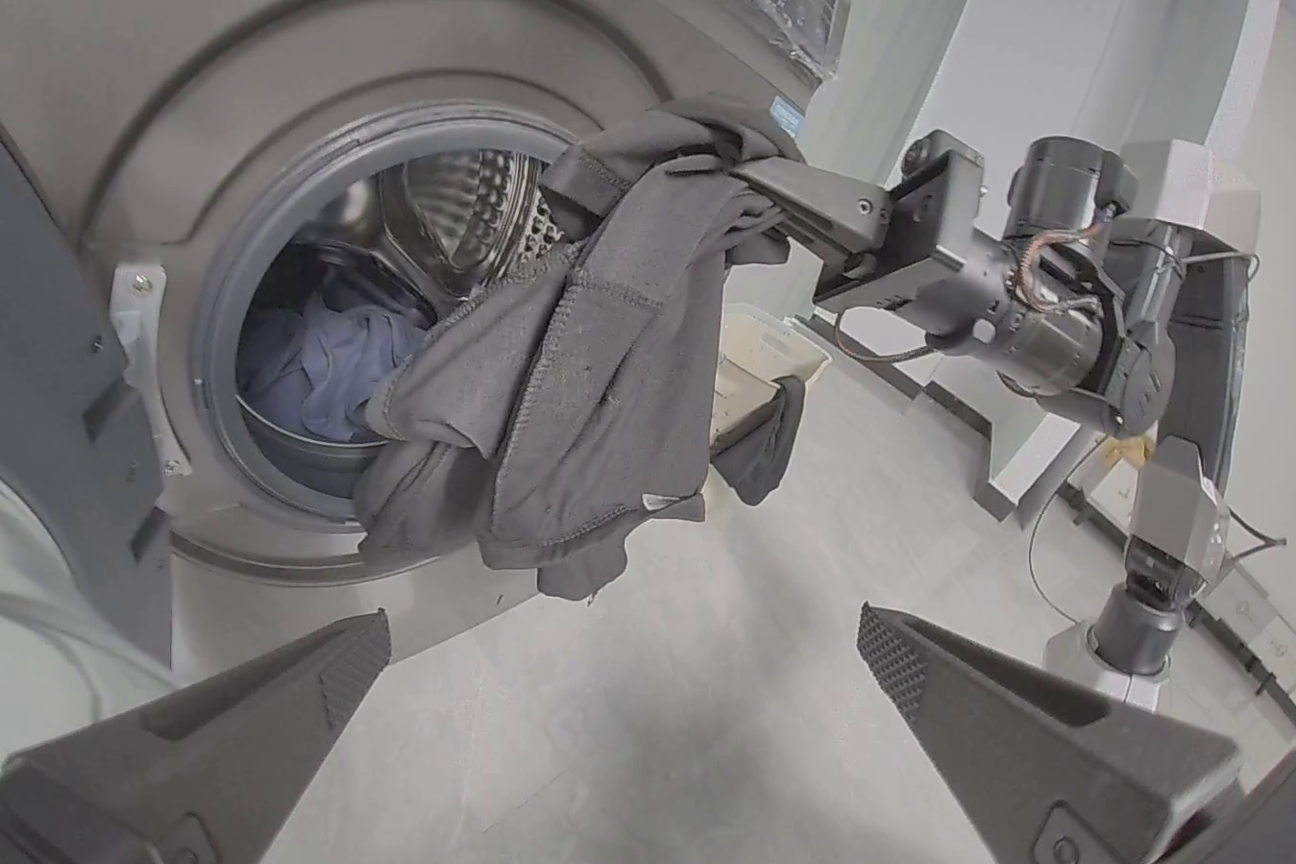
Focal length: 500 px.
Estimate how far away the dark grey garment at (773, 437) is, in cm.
86.2
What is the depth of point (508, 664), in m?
0.595
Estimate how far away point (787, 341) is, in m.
1.128
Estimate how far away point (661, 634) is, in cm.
72.3
